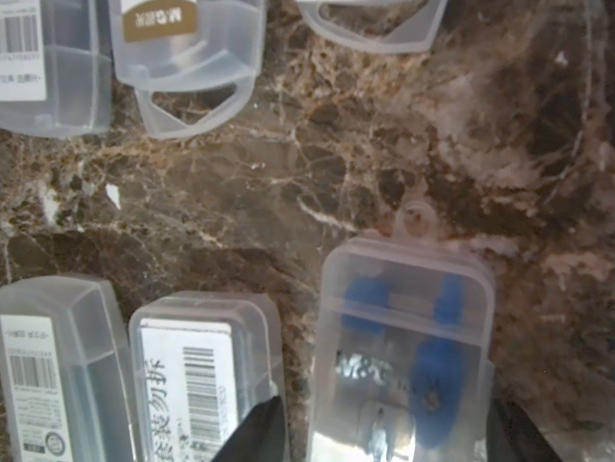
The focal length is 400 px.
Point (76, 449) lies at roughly 6 in from the camera.
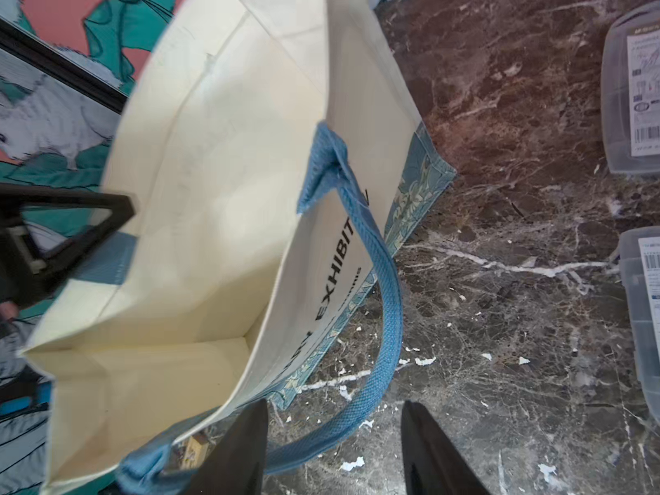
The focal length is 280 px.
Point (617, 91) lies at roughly 9 in from the camera.
